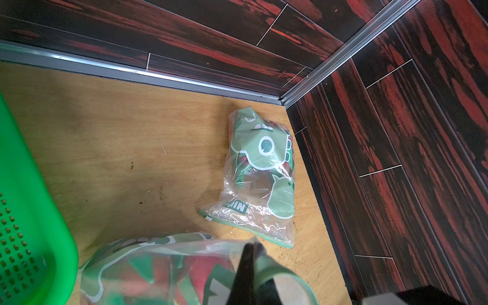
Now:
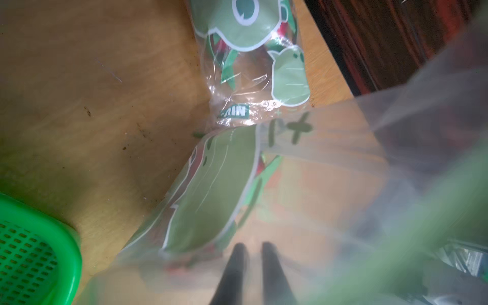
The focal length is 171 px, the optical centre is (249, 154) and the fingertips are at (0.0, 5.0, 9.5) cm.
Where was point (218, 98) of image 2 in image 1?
[228, 192]
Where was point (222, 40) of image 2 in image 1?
[246, 158]
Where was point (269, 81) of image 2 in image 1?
[268, 194]
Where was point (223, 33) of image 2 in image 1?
[248, 155]
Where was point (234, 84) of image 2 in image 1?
[243, 186]
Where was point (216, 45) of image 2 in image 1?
[241, 158]
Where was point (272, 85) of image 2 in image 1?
[269, 197]
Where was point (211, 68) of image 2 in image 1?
[232, 171]
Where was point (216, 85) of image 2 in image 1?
[230, 183]
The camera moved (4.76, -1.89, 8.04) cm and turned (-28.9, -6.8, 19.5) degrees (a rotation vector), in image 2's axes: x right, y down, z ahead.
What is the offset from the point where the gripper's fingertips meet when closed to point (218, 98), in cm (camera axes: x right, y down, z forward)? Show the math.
Match in image 1: (228, 192)
Lens distortion: small
With the camera's turn undone = (228, 192) rotated by (28.9, 6.8, -19.5) degrees = (247, 107)
Disparity in x = 247 - 218 = 29 px
Pixels from centre = 247 - 249 = -2 px
Depth = (focal length × move right - pixels from centre × move ahead) / disparity = (171 × 4.76 - (-2) × 8.04) / 29 = (813.96 - (-16.08)) / 29 = 830.04 / 29 = 28.6 cm
Right of the camera ≈ -5.2 cm
Down from the camera ≈ -8.7 cm
From the fingertips = (right, down, depth) - fingertips = (-5.2, -8.7, 28.6) - (0.0, 5.0, 9.5) = (-5.2, -13.7, 19.1) cm
Between the fingers? no
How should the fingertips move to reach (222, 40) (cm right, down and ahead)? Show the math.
Match in image 1: (246, 158)
Lens distortion: small
With the camera's turn undone = (246, 158) rotated by (28.9, 6.8, -19.5) degrees = (253, 63)
Disparity in x = 253 - 222 = 31 px
Pixels from centre = 253 - 249 = 4 px
Depth = (focal length × move right - pixels from centre × move ahead) / disparity = (171 × 4.76 - 4 × 8.04) / 31 = (813.96 - 32.16) / 31 = 781.8 / 31 = 25.2 cm
Right of the camera ≈ -4.1 cm
Down from the camera ≈ -15.8 cm
From the fingertips = (right, down, depth) - fingertips = (-4.1, -15.8, 25.2) - (0.0, 5.0, 9.5) = (-4.1, -20.8, 15.7) cm
Between the fingers? no
